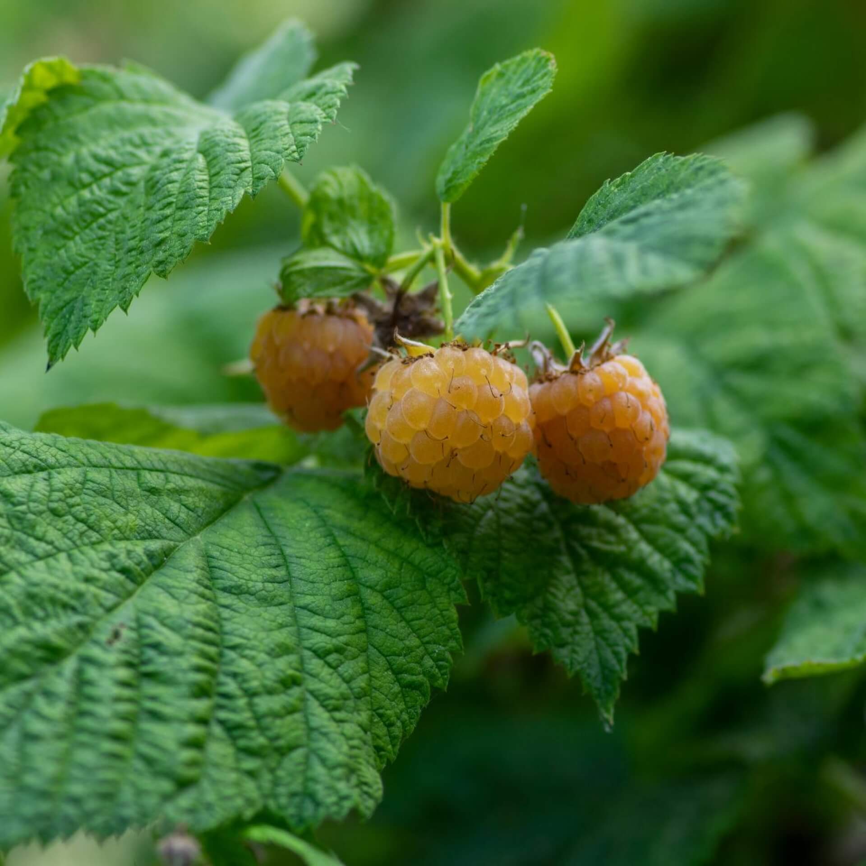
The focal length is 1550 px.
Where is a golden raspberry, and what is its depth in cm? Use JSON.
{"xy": [450, 421], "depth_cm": 16.5}
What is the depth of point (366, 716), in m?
0.16
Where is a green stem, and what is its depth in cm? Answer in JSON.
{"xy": [444, 292], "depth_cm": 17.4}
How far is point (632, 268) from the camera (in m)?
0.14
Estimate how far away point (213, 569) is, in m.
0.17
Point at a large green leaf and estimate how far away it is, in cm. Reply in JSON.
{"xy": [597, 557], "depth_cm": 18.0}
